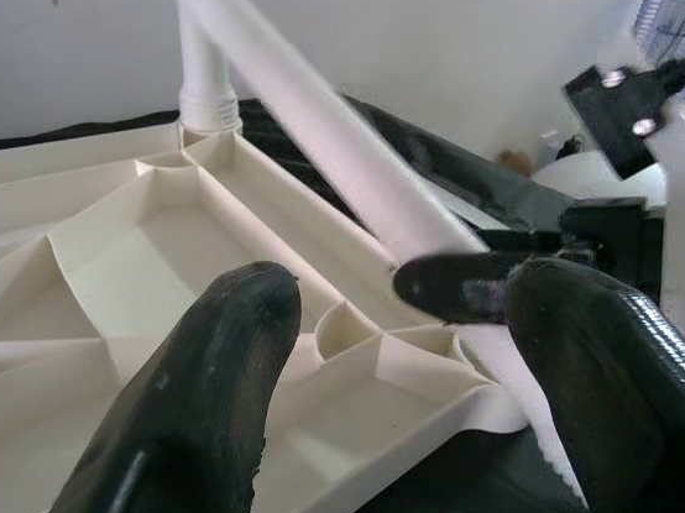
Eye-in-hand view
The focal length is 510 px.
**Which one is deeper in the image, the spot at (655, 393) or the spot at (344, 118)?
A: the spot at (655, 393)
B: the spot at (344, 118)**
B

**What's the distance to the spot at (510, 323) from the camera position?
A: 3 centimetres
B: 5 centimetres
C: 1 centimetre
D: 10 centimetres**
D

**Relative to the camera, is the spot at (235, 177) farther off than the spot at (487, 193)?
A: Yes
B: No**
B

**So how far away from us is the spot at (477, 193) in this picture?
A: 45 centimetres
B: 67 centimetres**
A

